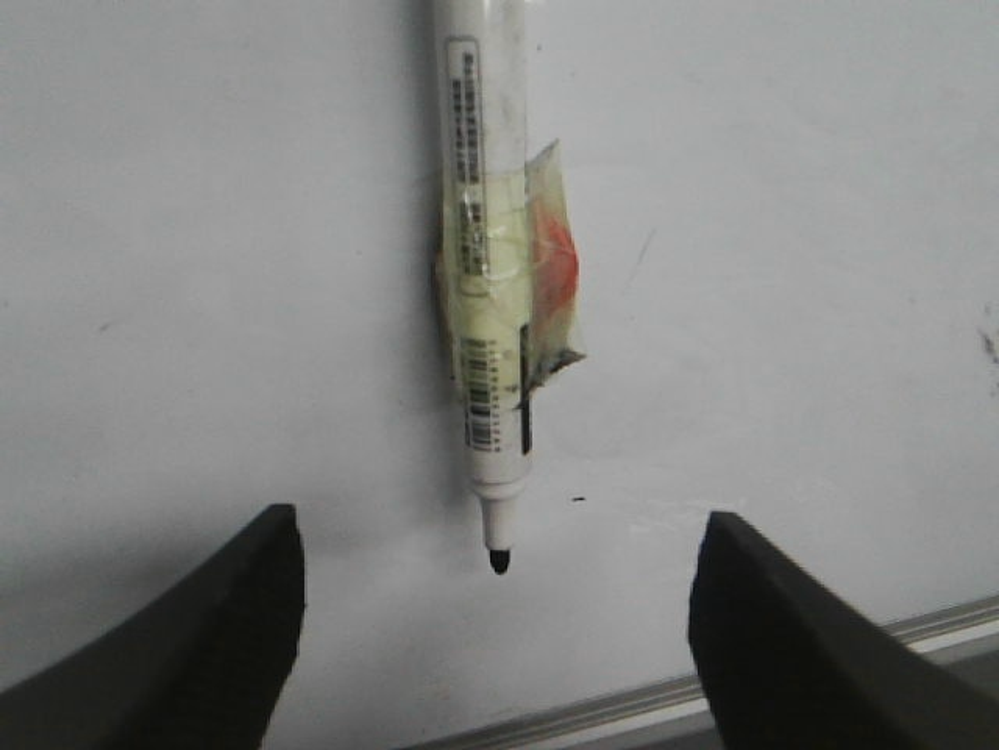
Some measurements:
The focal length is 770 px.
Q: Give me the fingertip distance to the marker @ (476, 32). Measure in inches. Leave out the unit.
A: 3.3
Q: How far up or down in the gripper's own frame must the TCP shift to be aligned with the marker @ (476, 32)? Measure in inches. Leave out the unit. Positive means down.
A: -3.0
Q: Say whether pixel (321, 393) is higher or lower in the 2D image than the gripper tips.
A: higher
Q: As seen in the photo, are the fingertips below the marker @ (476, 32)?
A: yes
